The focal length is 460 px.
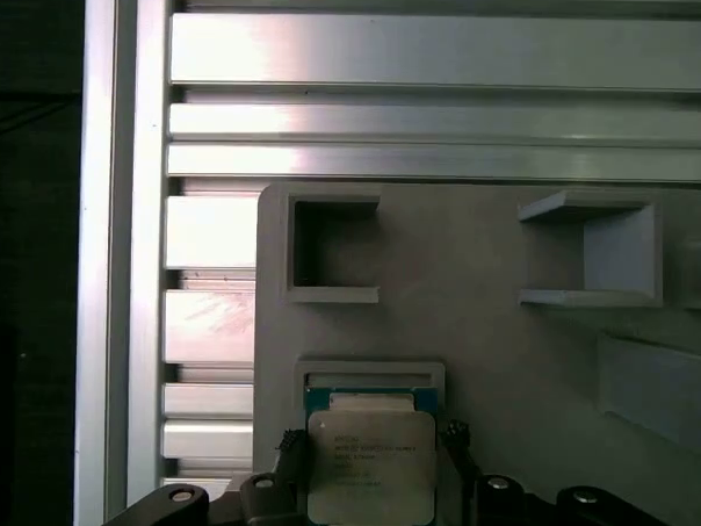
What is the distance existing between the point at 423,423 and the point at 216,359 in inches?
3.59

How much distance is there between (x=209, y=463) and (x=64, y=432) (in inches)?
41.15

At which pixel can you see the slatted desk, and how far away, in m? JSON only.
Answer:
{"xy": [438, 52], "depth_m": 0.198}

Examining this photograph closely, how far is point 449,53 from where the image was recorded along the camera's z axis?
198 mm

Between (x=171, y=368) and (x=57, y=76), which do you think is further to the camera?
(x=57, y=76)

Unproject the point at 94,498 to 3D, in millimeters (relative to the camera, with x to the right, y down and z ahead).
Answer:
(-109, 100, 190)

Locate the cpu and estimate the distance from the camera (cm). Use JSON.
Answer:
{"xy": [370, 472], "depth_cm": 15.3}

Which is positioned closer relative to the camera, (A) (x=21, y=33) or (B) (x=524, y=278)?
(B) (x=524, y=278)

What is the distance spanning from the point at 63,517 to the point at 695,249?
1277mm

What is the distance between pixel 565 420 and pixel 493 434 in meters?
0.030

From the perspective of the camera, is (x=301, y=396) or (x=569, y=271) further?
(x=569, y=271)

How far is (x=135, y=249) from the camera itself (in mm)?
195

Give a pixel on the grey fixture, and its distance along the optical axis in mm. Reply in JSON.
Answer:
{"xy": [496, 332], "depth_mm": 189}

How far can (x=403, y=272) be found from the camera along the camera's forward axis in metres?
0.190

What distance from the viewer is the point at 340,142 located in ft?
0.650

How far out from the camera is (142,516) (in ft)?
0.311

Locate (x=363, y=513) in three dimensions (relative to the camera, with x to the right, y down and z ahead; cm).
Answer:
(0.4, 8.4, 15.3)

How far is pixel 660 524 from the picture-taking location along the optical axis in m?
0.095

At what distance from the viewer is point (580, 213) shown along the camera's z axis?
167 millimetres

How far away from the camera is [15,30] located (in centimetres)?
104.8
